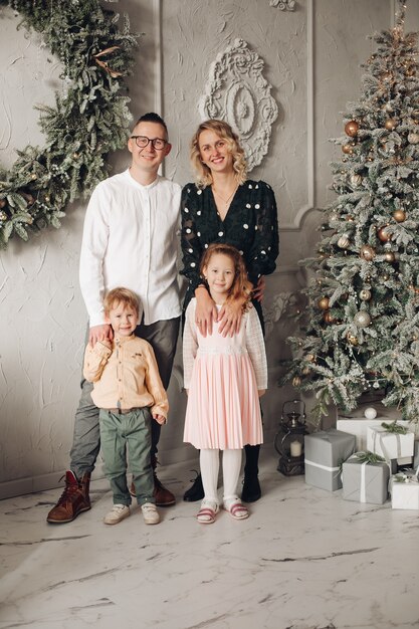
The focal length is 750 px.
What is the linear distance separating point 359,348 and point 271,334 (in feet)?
2.35

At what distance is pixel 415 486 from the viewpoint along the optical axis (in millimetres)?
3104

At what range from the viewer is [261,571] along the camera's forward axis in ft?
8.37

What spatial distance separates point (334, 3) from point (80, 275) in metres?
2.32

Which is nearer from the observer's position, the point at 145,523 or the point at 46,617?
the point at 46,617

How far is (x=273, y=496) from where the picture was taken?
332 cm

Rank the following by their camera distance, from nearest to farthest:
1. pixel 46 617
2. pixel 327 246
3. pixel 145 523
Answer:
pixel 46 617 < pixel 145 523 < pixel 327 246

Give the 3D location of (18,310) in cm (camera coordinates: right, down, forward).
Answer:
(-83, -2, 328)

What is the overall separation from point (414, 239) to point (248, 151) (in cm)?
107

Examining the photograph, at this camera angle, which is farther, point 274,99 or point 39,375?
point 274,99

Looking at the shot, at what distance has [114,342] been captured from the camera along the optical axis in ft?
9.84

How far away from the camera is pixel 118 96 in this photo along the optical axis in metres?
3.27

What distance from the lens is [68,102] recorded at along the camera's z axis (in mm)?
3172

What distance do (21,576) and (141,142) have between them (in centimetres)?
167

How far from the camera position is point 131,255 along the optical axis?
10.1 ft

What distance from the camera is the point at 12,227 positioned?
10.2ft

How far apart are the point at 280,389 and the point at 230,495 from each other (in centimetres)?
112

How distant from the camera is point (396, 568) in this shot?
2564 mm

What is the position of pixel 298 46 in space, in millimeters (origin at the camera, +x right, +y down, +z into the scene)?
(488, -1460, 4113)

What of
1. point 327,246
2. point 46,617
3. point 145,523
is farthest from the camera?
point 327,246

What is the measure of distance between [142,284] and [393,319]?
1.14m

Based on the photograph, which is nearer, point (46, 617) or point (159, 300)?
point (46, 617)

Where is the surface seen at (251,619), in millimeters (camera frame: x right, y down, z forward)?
(125, 906, 2242)
